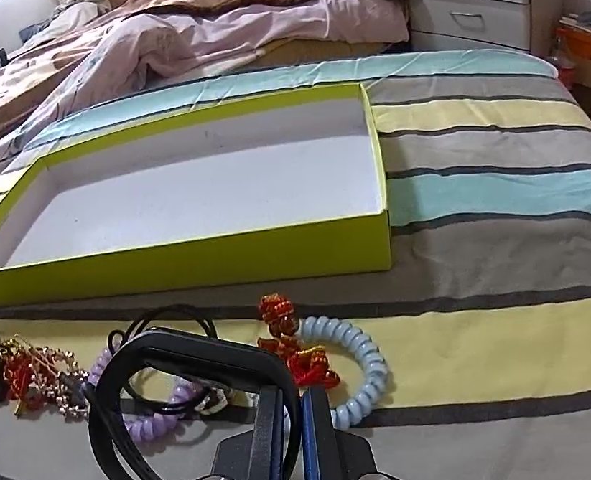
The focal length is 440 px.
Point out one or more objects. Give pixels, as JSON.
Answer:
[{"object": "thin black band", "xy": [119, 382]}, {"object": "pale blue curly ring", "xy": [372, 374]}]

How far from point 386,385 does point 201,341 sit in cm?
7.5

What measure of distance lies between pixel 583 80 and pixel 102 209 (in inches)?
54.40

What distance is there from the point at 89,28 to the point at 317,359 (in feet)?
7.389

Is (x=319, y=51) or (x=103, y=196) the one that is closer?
(x=103, y=196)

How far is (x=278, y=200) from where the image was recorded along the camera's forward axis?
260 mm

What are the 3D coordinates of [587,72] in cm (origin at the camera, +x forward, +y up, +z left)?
(106.8, 53.8, -88.6)

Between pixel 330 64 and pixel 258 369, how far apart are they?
1.186ft

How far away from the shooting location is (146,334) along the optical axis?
0.128 metres

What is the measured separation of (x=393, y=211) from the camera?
235 mm

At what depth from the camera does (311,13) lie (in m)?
1.016

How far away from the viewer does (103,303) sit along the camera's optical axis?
22.6 centimetres

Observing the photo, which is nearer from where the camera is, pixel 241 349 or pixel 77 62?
pixel 241 349

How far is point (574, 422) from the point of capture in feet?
0.421

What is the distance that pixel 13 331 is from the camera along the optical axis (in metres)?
0.225

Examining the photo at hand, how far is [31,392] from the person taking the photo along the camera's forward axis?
7.03 inches

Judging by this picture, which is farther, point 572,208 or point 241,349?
point 572,208

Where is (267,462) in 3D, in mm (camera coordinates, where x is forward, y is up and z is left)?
(78, -43, 5)
